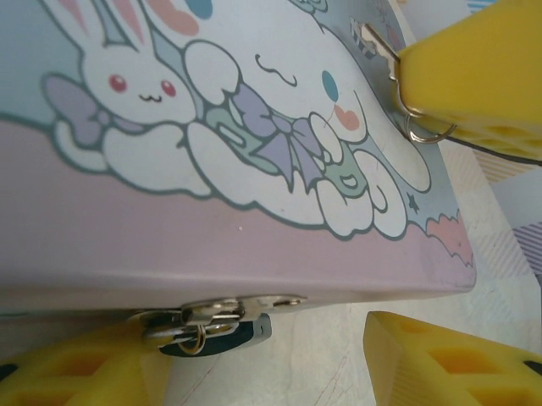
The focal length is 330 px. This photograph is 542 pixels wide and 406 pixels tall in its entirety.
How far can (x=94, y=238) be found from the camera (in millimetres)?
32

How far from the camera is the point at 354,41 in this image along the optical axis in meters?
0.093

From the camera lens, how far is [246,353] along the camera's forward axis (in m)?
0.124

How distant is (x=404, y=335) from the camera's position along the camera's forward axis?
2.92 inches

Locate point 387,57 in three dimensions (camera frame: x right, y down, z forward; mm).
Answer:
(32, -39, 88)

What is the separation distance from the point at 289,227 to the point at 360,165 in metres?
0.029

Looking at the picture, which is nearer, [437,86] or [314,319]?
[437,86]

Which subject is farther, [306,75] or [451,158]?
[451,158]

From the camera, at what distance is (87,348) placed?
70 millimetres

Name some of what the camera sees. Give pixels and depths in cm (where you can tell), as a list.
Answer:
- padlock [212,332]
- key [377,46]: 8.7 cm
- pale cartoon tin [255,211]: 4.7 cm

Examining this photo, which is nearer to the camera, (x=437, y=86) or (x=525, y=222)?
(x=437, y=86)

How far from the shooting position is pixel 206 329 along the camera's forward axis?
0.069m

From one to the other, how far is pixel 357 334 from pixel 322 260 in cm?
13.9

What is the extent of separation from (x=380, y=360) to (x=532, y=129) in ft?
0.216

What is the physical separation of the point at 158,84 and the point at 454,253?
0.288 feet

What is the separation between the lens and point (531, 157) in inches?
4.16

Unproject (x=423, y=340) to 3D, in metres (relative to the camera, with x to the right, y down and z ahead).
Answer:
(0.034, 0.030, 0.072)

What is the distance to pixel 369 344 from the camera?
0.294 feet
